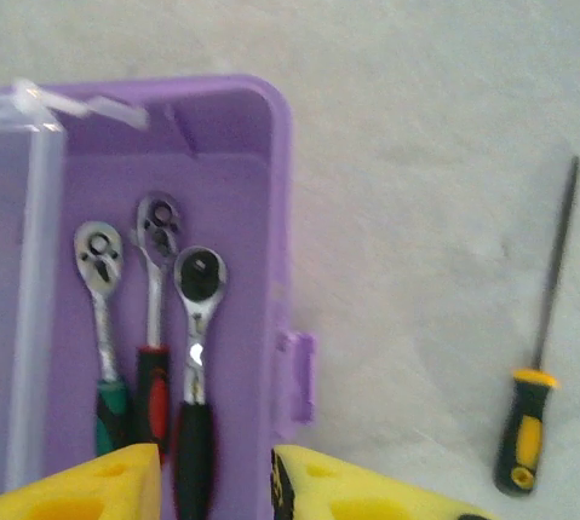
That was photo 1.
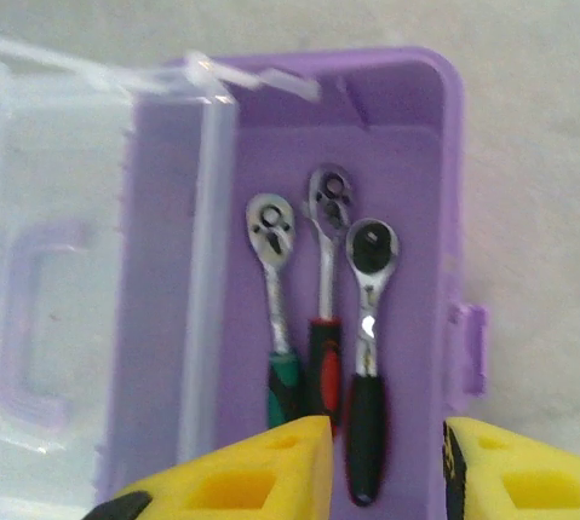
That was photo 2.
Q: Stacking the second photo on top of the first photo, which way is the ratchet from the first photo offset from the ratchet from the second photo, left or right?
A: Left.
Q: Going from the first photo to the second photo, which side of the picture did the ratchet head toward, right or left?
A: Right.
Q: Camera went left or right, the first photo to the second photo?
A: Left.
